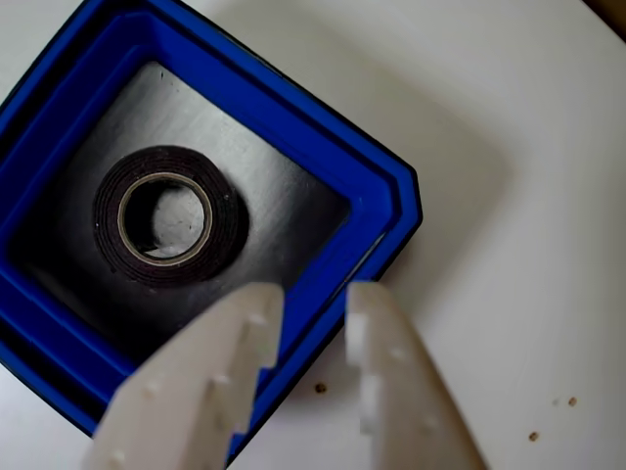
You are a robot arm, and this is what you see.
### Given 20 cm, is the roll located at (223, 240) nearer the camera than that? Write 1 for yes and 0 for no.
1

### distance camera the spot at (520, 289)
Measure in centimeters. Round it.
17

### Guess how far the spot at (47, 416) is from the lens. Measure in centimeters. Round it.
16

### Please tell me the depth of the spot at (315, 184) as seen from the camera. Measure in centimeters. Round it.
17

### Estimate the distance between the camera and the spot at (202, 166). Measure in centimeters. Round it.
14

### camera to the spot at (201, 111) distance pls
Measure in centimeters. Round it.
16

